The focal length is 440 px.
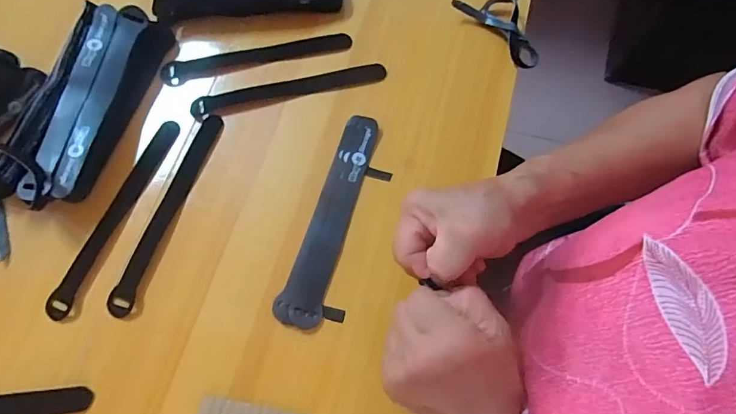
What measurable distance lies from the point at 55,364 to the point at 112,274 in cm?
7.8

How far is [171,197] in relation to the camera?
1.392ft

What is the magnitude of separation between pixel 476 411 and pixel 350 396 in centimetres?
13.0

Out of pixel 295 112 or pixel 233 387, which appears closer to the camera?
pixel 233 387

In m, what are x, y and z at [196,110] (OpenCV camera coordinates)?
(-0.171, -0.097, 0.439)

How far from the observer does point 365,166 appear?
1.370 feet

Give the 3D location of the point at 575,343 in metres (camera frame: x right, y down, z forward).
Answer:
(0.117, 0.077, 0.254)

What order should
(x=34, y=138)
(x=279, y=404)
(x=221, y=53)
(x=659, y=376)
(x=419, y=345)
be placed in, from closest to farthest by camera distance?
(x=659, y=376)
(x=419, y=345)
(x=279, y=404)
(x=34, y=138)
(x=221, y=53)

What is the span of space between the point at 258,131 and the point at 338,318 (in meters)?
0.20

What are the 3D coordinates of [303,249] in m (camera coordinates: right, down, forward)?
(-0.057, 0.037, 0.396)

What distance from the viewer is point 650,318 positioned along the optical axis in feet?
0.75

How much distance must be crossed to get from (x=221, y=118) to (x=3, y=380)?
0.916 feet

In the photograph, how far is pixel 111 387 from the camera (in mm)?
363

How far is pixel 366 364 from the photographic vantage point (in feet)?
1.21

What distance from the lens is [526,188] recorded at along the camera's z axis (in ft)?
1.01

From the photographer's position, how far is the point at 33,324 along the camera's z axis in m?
0.38

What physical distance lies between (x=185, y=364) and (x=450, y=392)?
8.83 inches

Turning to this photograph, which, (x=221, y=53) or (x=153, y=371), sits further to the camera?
(x=221, y=53)

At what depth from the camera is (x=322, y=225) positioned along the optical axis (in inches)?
15.86

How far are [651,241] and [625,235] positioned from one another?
0.02 metres

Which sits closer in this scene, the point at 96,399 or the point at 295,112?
the point at 96,399

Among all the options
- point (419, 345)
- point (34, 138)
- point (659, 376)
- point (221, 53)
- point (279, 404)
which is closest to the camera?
point (659, 376)

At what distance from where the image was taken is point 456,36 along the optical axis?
1.562 feet
